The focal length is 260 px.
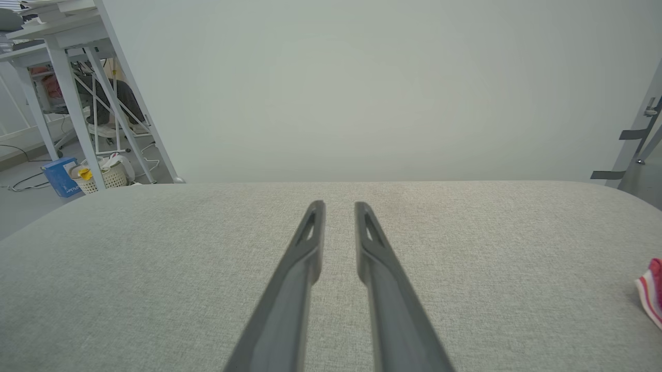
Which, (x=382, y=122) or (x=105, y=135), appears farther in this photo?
(x=105, y=135)

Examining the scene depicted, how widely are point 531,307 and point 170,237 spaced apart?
0.401 metres

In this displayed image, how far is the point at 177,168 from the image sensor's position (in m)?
0.693

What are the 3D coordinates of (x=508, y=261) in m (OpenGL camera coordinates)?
(0.173, -0.076, -0.243)

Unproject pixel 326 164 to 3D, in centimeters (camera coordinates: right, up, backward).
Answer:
(-0.9, 4.4, -58.7)

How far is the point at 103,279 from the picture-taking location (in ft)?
0.903

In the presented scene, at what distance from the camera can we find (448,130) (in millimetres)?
494

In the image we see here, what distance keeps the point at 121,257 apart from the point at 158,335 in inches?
5.72

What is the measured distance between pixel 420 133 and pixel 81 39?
102.9 cm

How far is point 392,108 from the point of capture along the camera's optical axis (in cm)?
49.4

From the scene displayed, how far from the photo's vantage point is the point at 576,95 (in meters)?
0.422

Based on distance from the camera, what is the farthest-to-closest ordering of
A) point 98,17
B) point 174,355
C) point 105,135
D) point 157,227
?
point 105,135 → point 98,17 → point 157,227 → point 174,355

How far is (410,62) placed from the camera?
450 mm

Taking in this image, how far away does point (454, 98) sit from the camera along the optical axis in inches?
18.24

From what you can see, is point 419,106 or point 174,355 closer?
point 174,355

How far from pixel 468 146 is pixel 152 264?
0.554 metres

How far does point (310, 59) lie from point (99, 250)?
1.478 ft

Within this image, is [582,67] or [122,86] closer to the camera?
[582,67]

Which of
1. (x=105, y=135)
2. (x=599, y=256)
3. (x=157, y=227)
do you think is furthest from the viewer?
(x=105, y=135)

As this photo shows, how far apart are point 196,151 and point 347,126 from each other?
15.74 inches

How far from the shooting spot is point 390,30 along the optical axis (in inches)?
17.02

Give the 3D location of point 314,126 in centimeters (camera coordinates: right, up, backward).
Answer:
(-3.3, 12.4, -54.9)

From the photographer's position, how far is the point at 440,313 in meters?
0.205
